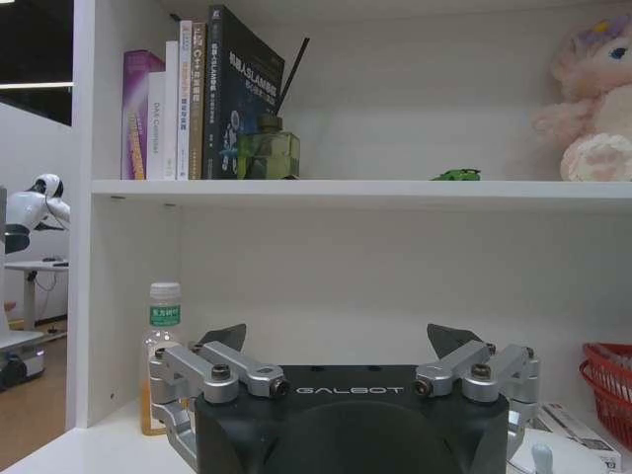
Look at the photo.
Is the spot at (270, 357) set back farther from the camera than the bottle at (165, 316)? yep
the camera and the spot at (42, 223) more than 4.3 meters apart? nope
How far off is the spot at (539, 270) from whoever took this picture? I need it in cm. 64.7 centimeters
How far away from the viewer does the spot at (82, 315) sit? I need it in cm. 53.4 centimeters
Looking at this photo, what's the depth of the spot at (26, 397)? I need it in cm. 230.7 centimeters
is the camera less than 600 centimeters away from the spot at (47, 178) yep
